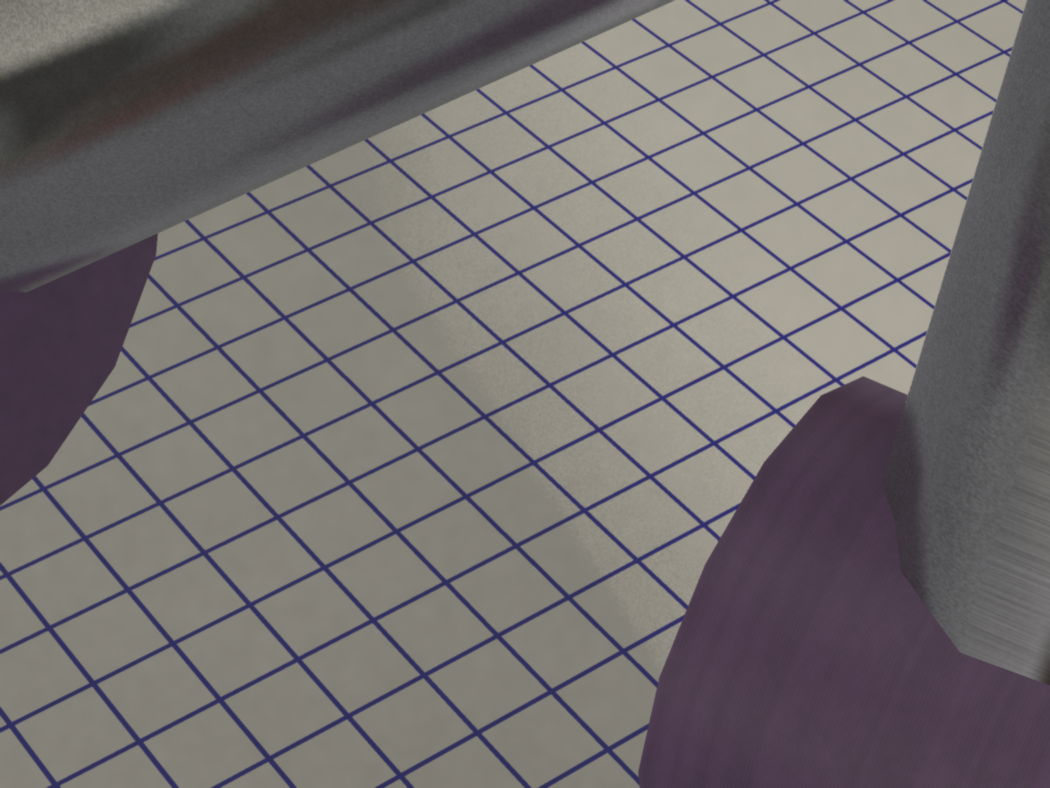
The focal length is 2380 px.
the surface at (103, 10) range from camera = 31.9 cm
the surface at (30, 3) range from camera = 32.1 cm
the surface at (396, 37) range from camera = 32.3 cm
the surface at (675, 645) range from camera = 38.0 cm
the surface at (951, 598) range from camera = 36.3 cm
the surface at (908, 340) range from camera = 75.9 cm
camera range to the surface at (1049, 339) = 34.2 cm
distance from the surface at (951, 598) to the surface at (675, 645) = 4.5 cm
